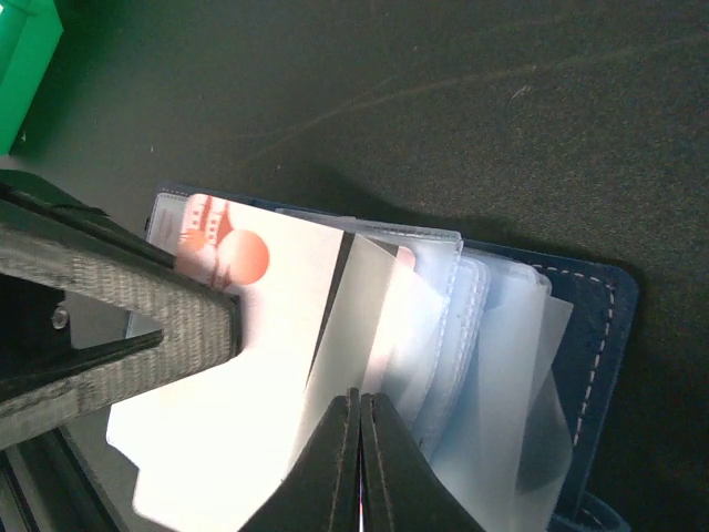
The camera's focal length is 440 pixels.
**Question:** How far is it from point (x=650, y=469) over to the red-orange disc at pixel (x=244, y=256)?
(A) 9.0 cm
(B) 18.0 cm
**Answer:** A

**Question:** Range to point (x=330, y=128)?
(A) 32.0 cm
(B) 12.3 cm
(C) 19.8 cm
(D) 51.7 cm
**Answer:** B

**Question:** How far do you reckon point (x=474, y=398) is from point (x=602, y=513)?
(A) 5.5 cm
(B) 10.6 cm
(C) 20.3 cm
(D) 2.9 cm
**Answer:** D

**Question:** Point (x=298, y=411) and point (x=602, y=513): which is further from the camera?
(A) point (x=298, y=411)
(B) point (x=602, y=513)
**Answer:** A

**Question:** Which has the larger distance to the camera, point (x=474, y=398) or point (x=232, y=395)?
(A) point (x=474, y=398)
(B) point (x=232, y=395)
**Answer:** B

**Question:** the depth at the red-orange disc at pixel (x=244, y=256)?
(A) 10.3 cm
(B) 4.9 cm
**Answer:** A

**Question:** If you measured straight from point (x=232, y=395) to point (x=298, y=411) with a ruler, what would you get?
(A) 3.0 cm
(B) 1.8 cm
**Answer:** B

